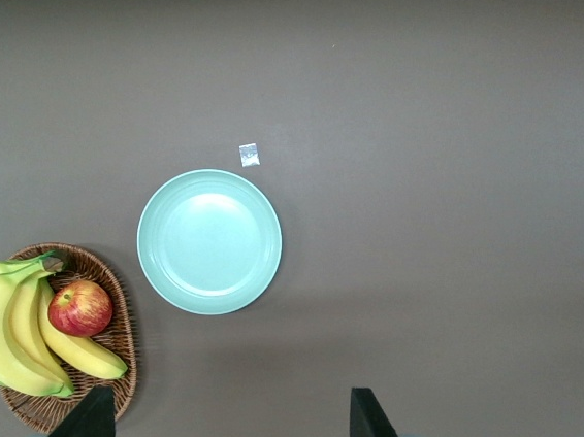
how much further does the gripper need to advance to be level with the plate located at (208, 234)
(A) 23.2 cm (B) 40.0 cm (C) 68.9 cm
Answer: (B) 40.0 cm
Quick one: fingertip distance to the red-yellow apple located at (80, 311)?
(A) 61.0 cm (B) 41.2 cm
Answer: (B) 41.2 cm
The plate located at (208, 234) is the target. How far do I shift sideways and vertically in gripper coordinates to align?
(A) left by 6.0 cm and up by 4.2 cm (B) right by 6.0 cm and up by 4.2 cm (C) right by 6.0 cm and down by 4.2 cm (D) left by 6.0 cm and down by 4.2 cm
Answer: (A) left by 6.0 cm and up by 4.2 cm
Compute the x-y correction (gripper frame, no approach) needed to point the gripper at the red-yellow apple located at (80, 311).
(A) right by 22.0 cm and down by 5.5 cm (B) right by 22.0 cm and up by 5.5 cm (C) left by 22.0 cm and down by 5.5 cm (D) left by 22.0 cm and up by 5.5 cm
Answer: (C) left by 22.0 cm and down by 5.5 cm
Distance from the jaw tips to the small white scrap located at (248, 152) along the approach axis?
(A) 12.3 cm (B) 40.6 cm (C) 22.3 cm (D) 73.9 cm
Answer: (B) 40.6 cm
